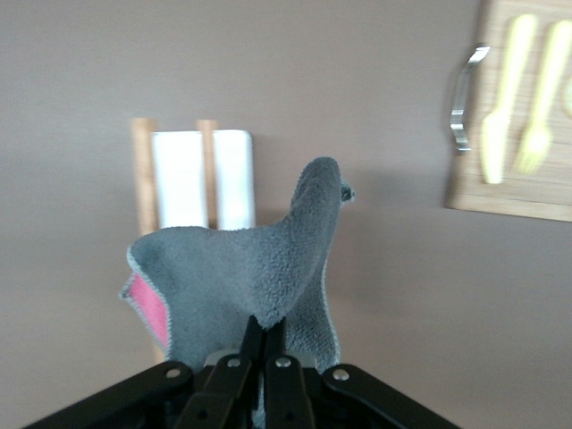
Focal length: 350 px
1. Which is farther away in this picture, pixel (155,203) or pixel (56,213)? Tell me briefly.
Comparing how far pixel (155,203) and pixel (56,213) are from the camera, the farther is pixel (56,213).
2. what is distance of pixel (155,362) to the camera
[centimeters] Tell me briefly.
The estimated depth of pixel (155,362) from the camera is 41.4 centimetres.
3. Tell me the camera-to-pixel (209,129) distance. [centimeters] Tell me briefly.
In camera coordinates, pixel (209,129) has a depth of 27.5 centimetres.
